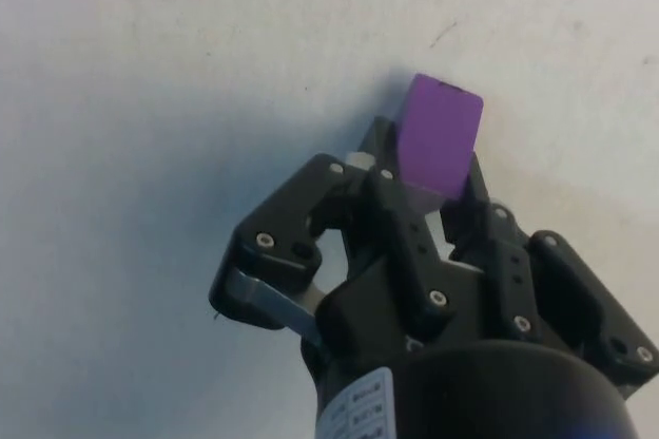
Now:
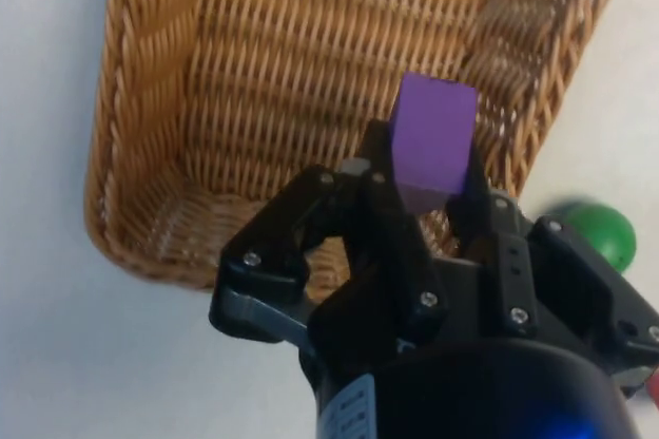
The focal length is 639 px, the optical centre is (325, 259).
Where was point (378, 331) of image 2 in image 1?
moved
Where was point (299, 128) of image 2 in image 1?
out of view
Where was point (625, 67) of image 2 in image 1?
out of view
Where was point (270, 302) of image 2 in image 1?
moved
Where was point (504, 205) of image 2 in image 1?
moved
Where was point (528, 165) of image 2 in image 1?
out of view
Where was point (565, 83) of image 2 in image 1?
out of view
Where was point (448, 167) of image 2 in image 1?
moved
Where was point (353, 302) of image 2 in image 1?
moved
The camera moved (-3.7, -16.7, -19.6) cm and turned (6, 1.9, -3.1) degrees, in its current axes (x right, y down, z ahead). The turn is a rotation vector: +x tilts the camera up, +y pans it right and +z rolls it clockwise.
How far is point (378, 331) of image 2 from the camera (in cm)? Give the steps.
Match in image 1: it moved, so can't triangulate
Estimated depth ≈ 13.8 cm
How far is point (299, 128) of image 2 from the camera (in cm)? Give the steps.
Match in image 1: out of view, so can't triangulate
Estimated depth ≈ 33.0 cm
